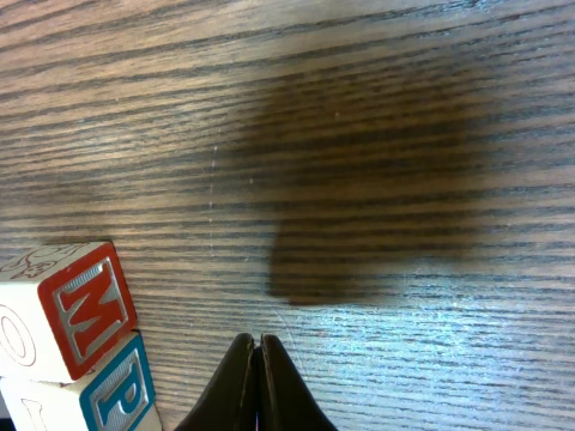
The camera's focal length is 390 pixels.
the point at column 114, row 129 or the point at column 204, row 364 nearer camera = The point at column 114, row 129.
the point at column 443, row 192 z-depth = 3.5 inches.
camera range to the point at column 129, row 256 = 4.6 inches.
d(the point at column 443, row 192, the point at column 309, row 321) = 1.9 inches.
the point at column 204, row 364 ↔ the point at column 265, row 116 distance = 3.2 inches.
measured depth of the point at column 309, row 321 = 4.3 inches.
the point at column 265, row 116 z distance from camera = 3.6 inches.
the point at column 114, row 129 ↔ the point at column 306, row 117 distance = 2.1 inches.
